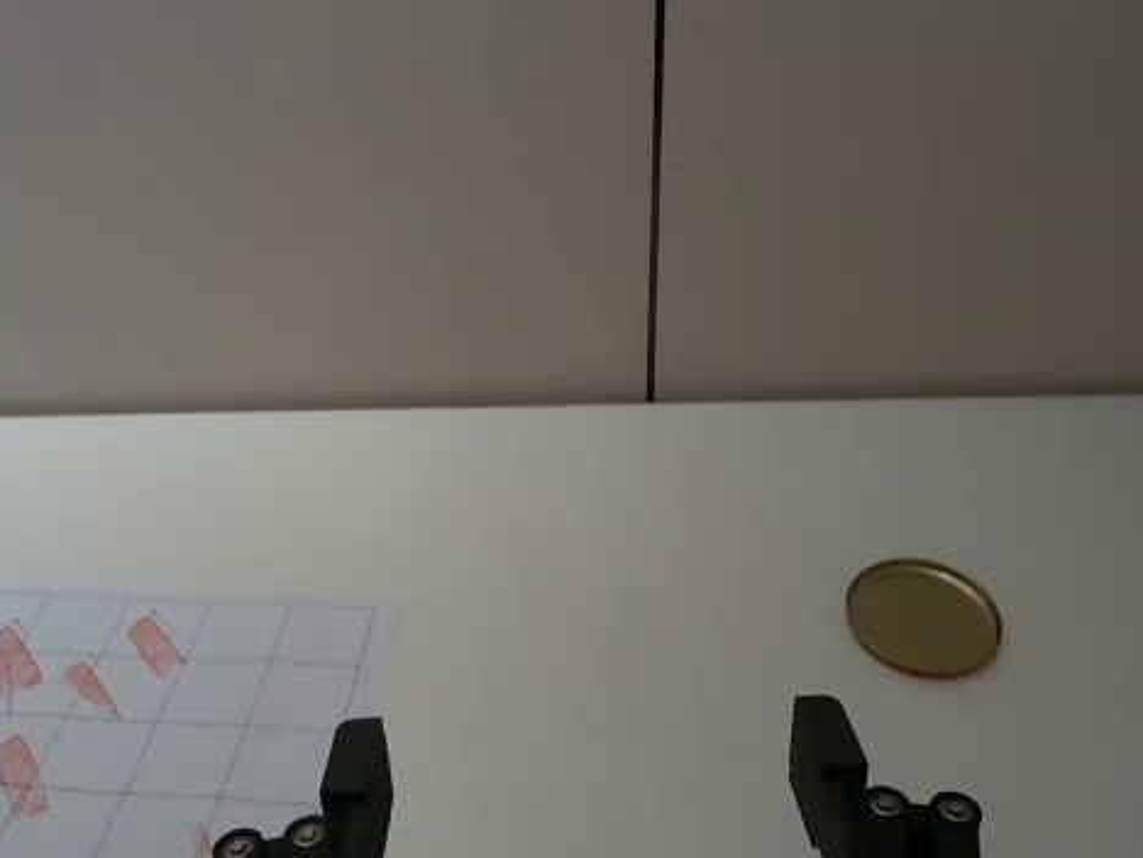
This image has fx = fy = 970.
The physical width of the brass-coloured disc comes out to 63 mm.
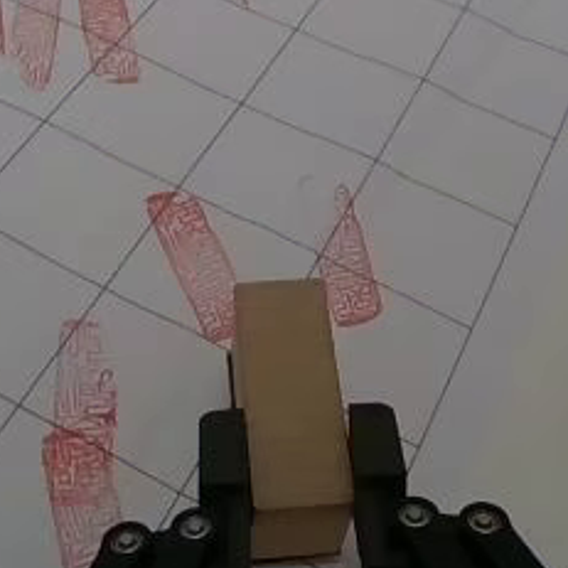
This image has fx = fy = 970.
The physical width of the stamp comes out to 17 mm.
